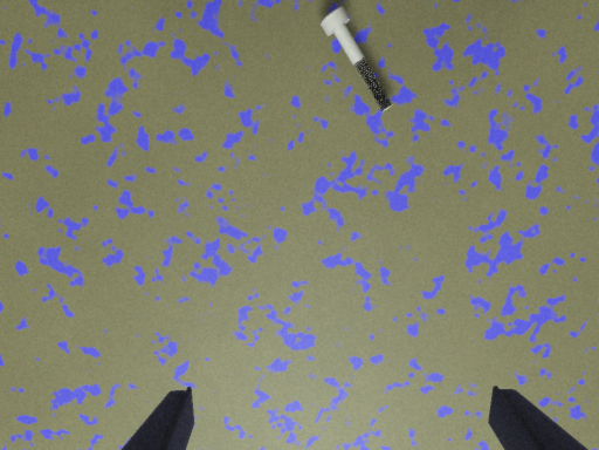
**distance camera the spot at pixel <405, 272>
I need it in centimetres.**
around 20.4 cm

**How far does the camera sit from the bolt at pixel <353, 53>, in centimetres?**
around 17.2 cm

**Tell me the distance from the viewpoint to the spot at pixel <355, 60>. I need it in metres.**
around 0.173 m

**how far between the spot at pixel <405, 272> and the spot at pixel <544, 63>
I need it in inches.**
around 4.4 in

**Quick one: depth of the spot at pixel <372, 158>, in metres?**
around 0.191 m

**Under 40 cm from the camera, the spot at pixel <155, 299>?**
yes

